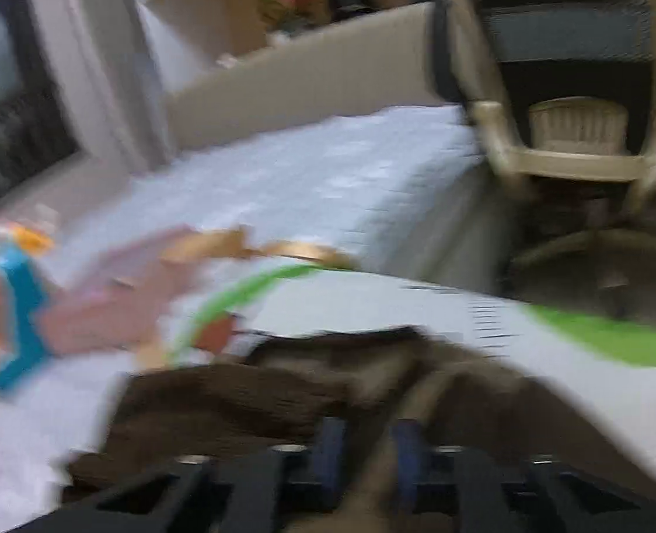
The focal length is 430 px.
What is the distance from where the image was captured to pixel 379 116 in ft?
4.064

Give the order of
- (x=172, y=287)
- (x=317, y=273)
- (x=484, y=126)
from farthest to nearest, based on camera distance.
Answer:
1. (x=484, y=126)
2. (x=172, y=287)
3. (x=317, y=273)

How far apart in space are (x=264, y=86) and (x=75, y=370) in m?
1.346

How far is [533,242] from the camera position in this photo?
1133 mm

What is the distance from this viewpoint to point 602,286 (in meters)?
1.009

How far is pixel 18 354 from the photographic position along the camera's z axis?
1.636 ft

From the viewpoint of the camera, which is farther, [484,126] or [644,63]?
[484,126]

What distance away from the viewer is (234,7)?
2013 mm

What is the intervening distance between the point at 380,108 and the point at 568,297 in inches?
32.31

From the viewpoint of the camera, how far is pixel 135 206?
4.283 feet

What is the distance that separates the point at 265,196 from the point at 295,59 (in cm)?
83.6

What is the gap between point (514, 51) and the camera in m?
0.802

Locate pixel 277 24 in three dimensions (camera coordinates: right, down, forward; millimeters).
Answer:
(-232, -1039, 1636)

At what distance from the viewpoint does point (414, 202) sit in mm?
682

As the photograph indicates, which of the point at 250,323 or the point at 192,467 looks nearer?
the point at 192,467

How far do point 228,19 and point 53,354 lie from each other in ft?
7.022

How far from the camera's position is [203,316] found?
44.6 cm

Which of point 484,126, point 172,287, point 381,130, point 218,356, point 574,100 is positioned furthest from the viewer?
point 381,130

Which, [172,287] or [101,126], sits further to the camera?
[101,126]

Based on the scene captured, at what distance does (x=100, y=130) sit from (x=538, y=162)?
252.2cm

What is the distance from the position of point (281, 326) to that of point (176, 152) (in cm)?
191.7

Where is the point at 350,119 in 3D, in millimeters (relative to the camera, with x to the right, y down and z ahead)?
(65, -473, 1338)

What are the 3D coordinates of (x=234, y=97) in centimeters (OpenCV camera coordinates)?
(-38.7, -69.4, 165.2)
